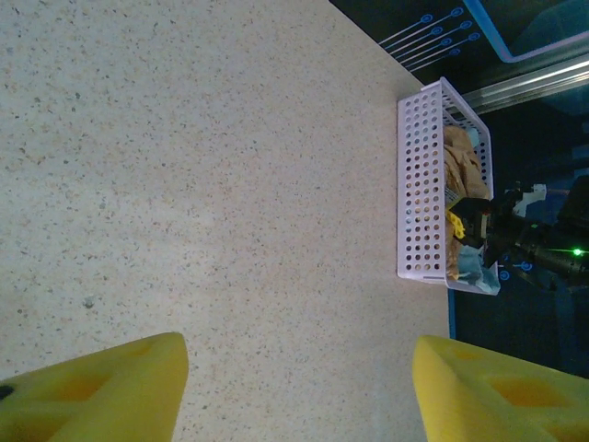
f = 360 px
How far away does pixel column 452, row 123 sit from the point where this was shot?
Pixel column 452, row 123 sits about 694 millimetres away.
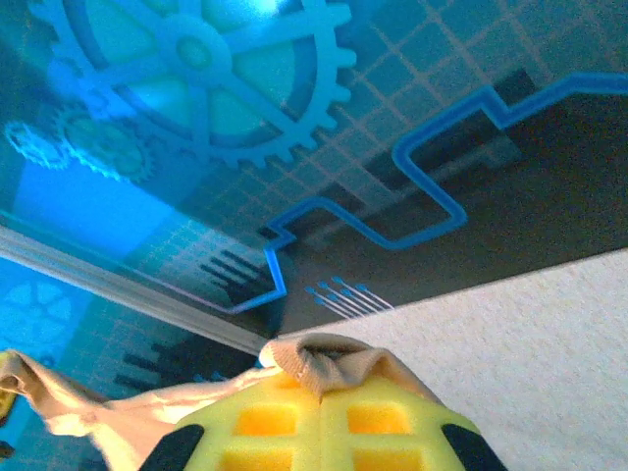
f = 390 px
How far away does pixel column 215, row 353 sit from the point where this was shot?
Pixel column 215, row 353 sits about 916 millimetres away.
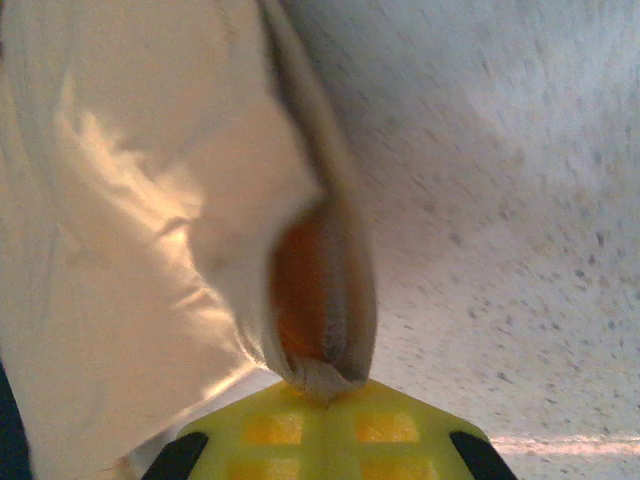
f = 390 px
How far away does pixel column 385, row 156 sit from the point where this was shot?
Pixel column 385, row 156 sits about 192 millimetres away.
